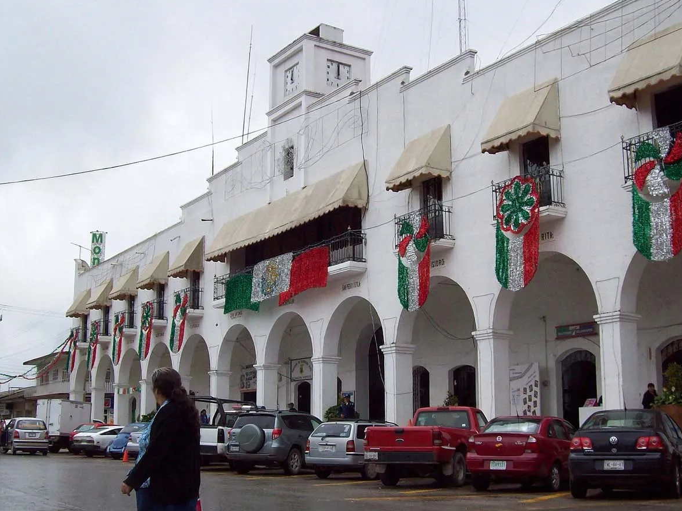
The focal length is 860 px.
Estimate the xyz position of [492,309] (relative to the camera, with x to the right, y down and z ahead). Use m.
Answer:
(3.63, 1.30, 20.66)

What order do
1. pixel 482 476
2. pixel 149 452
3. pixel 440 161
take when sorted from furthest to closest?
pixel 440 161
pixel 482 476
pixel 149 452

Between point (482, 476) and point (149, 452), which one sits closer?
point (149, 452)

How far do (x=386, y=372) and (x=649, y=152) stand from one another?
10.0m

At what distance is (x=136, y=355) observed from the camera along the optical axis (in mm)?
42601

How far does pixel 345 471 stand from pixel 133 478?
1374cm

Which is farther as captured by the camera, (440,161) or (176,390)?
(440,161)

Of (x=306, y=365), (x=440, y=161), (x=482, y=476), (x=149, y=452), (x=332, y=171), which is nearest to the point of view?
(x=149, y=452)

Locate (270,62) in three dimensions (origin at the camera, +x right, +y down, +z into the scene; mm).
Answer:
(-2603, -7163, 32002)

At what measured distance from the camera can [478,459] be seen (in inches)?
596

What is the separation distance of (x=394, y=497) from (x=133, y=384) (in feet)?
106

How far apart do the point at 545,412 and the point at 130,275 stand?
81.4 ft

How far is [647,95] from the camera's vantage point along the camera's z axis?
17503 millimetres

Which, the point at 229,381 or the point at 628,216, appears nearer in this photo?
the point at 628,216

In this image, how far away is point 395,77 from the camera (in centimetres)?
2487

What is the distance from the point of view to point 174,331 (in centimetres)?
3601

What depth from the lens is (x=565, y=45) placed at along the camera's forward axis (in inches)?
776

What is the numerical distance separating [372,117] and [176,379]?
2016cm

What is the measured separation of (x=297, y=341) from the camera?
33887 millimetres

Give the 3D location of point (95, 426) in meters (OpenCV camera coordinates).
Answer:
(-10.10, 7.02, 35.11)

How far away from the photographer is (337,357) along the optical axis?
2706 centimetres

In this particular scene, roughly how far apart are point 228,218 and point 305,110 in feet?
21.2

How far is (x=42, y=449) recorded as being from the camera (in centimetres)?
3411
